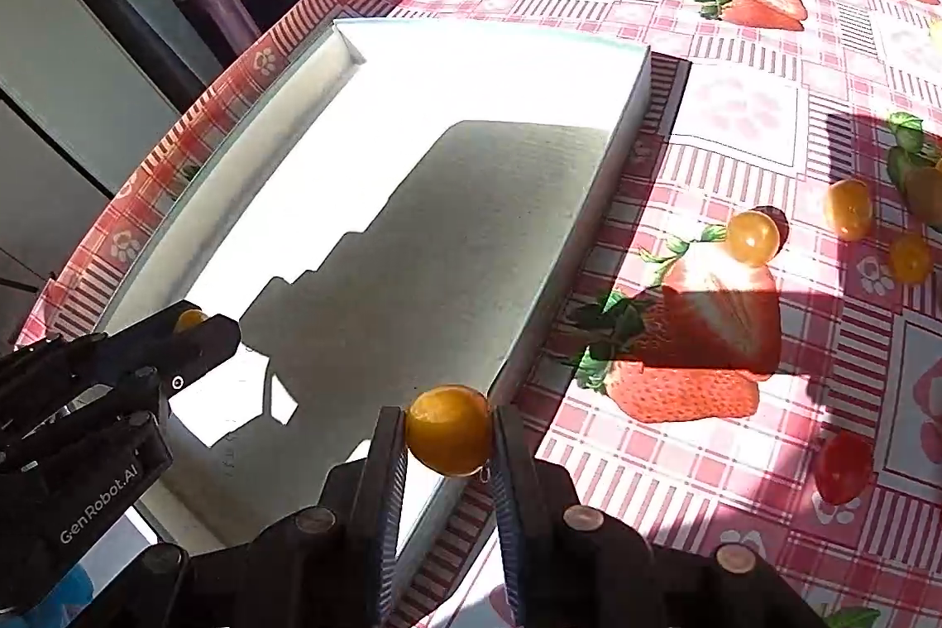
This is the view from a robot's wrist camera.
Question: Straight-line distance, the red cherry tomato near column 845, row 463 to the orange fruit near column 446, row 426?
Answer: Approx. 13.2 centimetres

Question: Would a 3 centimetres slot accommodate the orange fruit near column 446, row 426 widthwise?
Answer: Yes

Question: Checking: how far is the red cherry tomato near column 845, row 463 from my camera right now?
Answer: Approx. 12.0 centimetres

